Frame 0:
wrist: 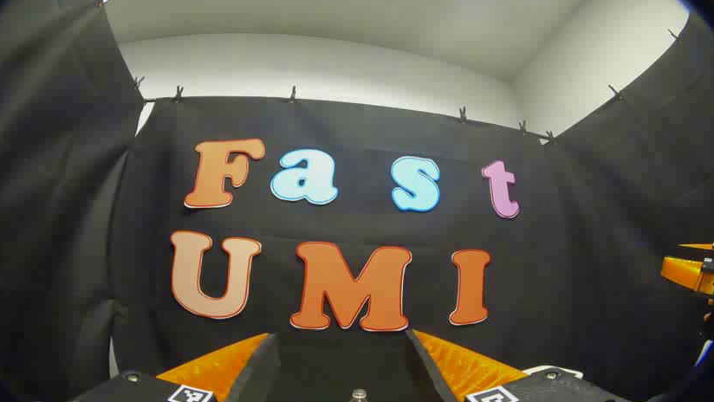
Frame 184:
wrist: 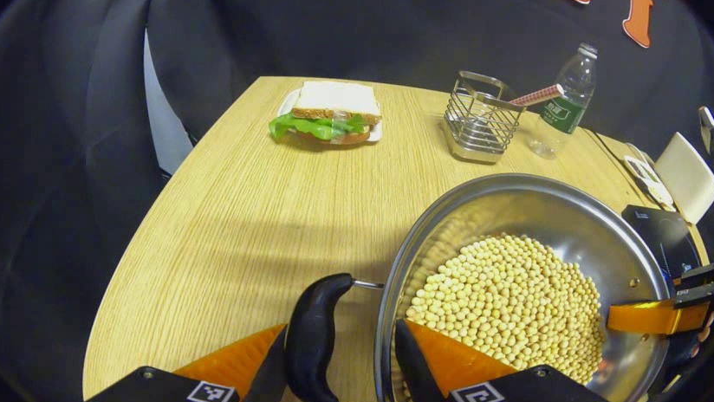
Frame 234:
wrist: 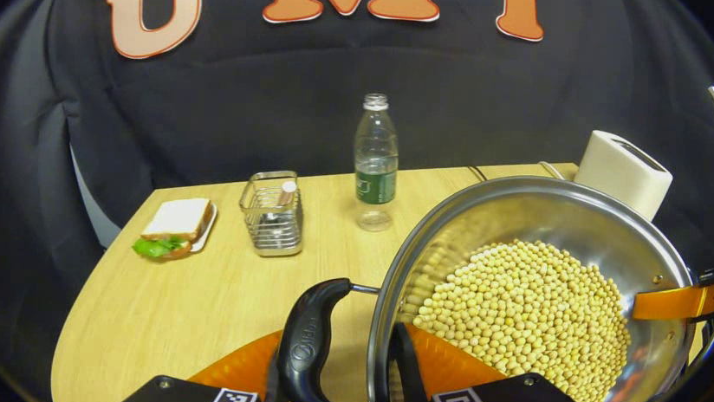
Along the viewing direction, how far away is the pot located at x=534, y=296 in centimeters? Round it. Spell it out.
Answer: Seventeen centimetres
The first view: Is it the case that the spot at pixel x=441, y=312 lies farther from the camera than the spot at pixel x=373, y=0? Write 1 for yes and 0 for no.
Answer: 0
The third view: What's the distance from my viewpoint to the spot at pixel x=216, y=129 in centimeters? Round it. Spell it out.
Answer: Fifty centimetres
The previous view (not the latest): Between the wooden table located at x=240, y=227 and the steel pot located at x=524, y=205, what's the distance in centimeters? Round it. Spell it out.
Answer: Twenty-four centimetres
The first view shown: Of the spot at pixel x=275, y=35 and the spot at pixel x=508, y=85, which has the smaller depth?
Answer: The spot at pixel x=275, y=35
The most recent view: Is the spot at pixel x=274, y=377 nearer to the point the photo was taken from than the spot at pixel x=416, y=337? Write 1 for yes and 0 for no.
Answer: 1
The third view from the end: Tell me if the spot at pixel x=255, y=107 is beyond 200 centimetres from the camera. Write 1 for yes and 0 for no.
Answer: 0
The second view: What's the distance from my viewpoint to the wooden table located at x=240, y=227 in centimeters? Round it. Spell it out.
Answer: Twenty-two centimetres
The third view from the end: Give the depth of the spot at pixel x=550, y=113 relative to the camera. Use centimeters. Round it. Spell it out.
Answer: One hundred eighty-eight centimetres
